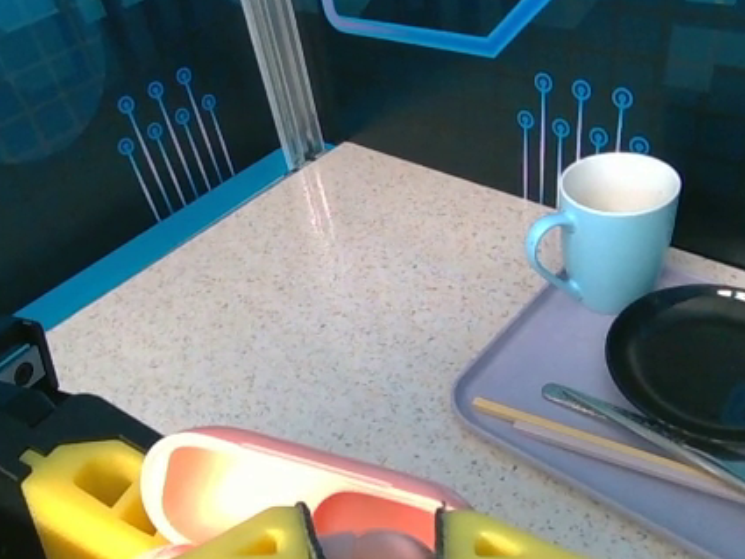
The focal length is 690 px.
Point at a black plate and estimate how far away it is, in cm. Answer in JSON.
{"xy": [726, 363], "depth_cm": 46.7}
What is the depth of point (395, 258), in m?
0.643
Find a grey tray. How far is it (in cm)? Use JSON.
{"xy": [554, 340], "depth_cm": 52.4}
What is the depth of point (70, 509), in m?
0.126
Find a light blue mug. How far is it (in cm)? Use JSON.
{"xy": [617, 197], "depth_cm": 52.3}
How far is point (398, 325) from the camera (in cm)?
57.2
